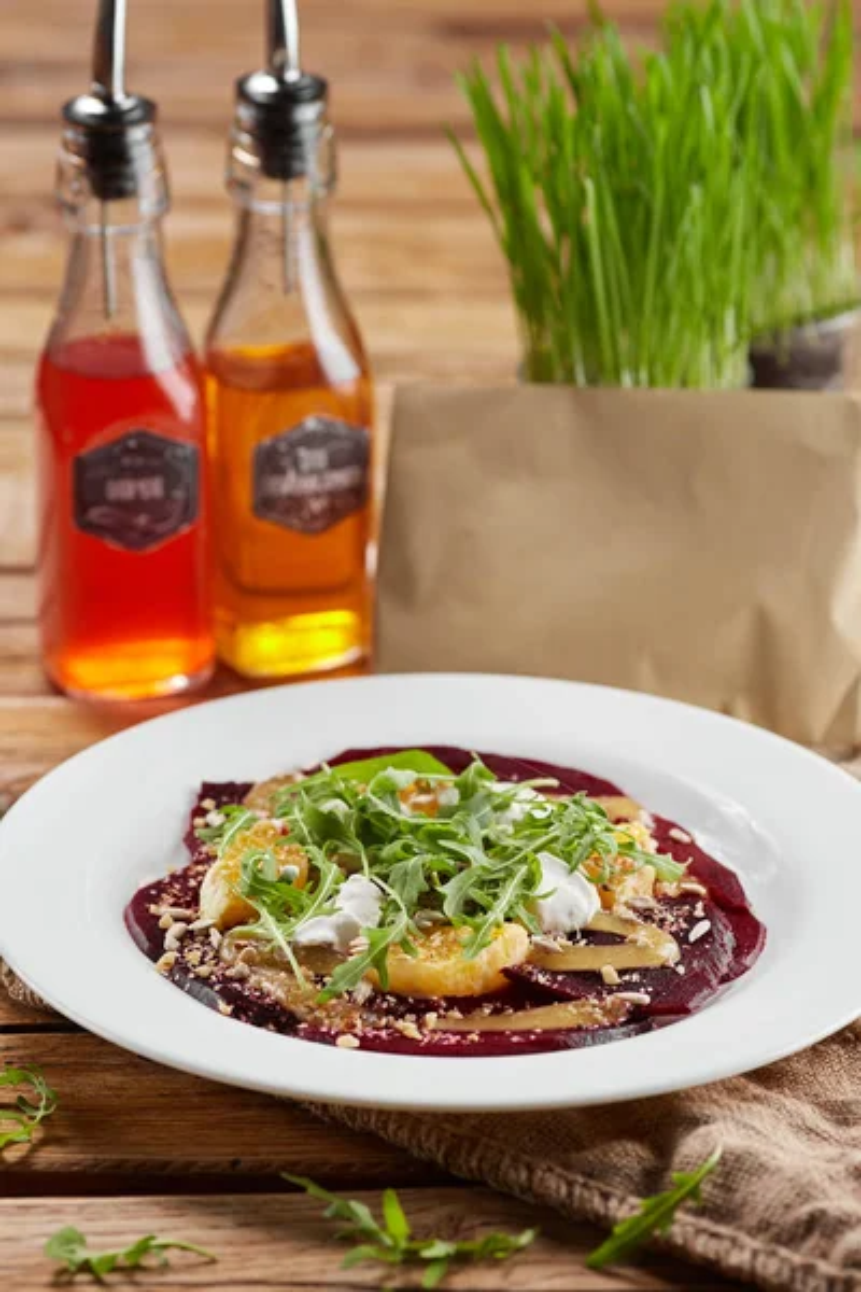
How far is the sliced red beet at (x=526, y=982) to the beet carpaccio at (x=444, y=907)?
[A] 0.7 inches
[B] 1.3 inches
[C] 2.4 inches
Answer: B
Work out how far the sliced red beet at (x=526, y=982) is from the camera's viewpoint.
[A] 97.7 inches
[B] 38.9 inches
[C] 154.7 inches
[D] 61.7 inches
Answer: B
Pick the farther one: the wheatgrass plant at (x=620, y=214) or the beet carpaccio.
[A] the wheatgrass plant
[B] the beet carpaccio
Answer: A
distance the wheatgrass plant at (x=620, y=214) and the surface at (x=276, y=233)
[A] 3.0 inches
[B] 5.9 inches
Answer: B
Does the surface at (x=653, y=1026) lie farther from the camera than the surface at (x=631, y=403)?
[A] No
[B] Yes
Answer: A
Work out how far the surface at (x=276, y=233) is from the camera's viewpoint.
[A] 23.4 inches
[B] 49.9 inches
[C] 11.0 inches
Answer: B
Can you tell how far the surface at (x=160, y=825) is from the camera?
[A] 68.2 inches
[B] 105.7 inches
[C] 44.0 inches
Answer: C
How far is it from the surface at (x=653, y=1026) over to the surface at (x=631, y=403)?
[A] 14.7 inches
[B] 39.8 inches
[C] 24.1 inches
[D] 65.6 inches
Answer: A
